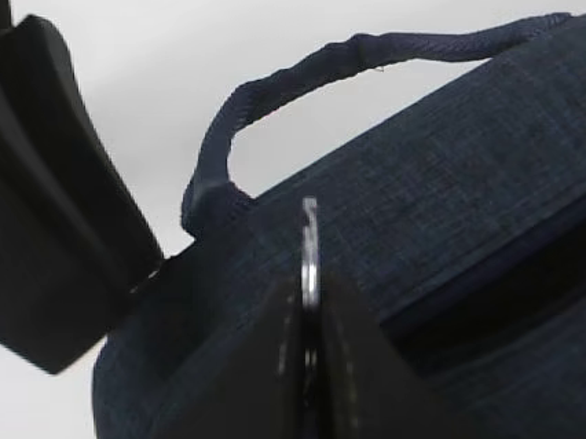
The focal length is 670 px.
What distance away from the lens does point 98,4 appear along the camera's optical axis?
0.65m

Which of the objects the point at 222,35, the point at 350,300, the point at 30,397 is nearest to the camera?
the point at 350,300

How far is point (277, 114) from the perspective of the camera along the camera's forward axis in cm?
50.4

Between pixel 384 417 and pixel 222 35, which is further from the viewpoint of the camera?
pixel 222 35

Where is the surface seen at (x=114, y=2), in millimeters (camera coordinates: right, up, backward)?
(-172, 210, -651)

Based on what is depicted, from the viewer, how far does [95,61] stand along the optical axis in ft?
1.94

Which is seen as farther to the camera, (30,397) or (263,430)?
(30,397)

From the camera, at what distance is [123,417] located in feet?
0.56

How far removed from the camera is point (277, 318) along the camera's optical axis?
100 mm

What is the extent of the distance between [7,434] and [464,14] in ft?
1.41

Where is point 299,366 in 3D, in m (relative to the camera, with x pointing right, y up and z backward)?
(0.001, -0.020, -0.091)

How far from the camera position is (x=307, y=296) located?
107 mm

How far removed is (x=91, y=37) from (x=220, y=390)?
1.943 ft

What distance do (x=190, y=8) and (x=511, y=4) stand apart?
0.928ft

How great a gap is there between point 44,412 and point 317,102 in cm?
27.4

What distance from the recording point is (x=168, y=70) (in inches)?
22.09

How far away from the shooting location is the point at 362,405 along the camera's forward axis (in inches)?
3.10

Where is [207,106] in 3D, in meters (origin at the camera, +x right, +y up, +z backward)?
(-0.067, 0.088, -0.522)

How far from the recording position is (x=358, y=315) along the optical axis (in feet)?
0.33

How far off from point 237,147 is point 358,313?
398mm

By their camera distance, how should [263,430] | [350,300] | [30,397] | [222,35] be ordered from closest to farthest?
[263,430] < [350,300] < [30,397] < [222,35]

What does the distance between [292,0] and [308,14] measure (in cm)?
2.9
